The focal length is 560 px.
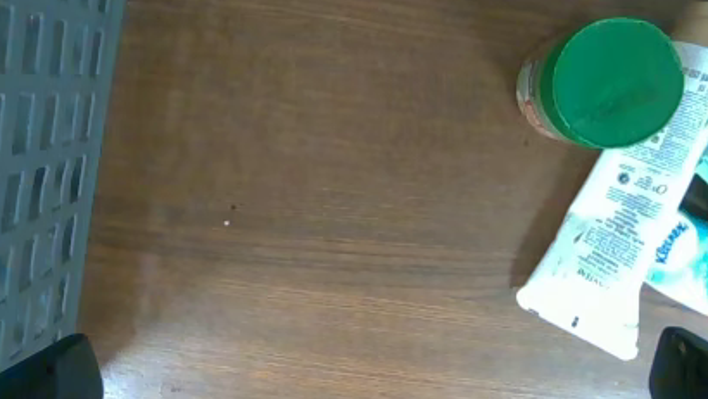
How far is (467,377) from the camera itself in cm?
38.7

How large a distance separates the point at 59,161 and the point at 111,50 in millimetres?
85

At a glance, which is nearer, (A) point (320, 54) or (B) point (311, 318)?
(A) point (320, 54)

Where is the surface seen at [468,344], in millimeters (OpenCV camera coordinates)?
(78, 98, 383)

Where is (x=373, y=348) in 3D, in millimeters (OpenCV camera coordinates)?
(14, 100, 387)

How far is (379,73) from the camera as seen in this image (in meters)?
0.36

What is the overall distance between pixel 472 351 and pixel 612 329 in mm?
95

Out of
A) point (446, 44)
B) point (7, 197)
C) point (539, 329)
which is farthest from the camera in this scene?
point (539, 329)

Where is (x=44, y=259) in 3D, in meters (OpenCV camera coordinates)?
(-0.172, 0.033, 0.320)

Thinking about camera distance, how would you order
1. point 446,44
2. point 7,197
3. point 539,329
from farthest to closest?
point 539,329
point 446,44
point 7,197

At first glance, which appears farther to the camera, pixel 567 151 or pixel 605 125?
pixel 567 151

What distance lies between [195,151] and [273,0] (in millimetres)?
110

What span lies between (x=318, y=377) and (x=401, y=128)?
0.588 ft

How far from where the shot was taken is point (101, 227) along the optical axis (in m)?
0.39

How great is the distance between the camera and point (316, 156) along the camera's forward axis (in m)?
0.37

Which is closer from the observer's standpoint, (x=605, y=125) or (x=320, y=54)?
(x=605, y=125)

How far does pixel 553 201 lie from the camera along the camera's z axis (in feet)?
1.19

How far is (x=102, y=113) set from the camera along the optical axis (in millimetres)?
366

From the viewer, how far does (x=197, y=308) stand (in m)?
0.39

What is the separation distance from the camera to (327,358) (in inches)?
15.39

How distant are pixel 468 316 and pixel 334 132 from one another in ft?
0.50

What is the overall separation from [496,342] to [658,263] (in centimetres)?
11.6

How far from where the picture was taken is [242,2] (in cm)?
35.6
